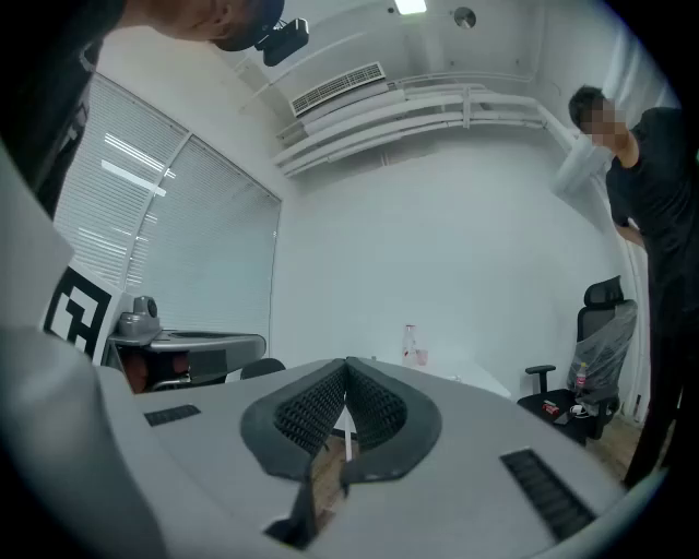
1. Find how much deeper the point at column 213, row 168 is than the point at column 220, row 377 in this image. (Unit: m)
0.85 m.
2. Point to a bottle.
column 412, row 344
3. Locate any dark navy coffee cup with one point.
No dark navy coffee cup in this image.
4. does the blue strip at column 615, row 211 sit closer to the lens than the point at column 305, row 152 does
No blue strip visible.
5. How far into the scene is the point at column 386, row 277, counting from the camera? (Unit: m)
1.32 m.
